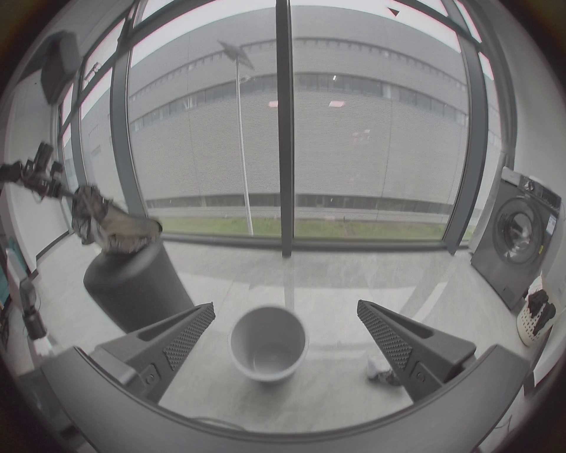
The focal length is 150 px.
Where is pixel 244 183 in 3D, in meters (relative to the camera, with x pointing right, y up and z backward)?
(-0.149, 0.170, -0.574)

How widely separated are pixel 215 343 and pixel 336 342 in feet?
1.00

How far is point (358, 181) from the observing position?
0.52 m

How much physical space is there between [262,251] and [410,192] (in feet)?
2.16

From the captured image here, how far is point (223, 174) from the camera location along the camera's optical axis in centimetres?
56.1

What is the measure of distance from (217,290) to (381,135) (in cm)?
76.5

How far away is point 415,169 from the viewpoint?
1.487 ft

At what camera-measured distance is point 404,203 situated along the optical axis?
52.4cm

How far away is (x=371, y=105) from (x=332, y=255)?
56.8 centimetres

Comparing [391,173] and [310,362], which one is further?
[391,173]

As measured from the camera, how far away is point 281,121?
0.38m

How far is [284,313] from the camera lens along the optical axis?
0.26m

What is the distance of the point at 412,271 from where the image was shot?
18.58 inches

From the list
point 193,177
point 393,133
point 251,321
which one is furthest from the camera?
point 193,177

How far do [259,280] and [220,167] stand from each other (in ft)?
1.46

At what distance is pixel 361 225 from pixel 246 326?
55.5 cm

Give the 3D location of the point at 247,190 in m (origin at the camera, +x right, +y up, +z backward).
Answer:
(-0.141, 0.143, -0.591)

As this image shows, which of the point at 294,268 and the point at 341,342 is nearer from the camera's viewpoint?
the point at 341,342

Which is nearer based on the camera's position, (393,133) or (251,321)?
(251,321)

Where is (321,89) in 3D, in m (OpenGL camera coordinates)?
(0.126, 0.446, -0.386)

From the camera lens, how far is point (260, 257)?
0.60 m

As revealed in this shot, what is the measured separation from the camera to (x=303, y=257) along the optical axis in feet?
1.93

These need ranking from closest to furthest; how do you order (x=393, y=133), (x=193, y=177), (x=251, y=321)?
(x=251, y=321)
(x=393, y=133)
(x=193, y=177)
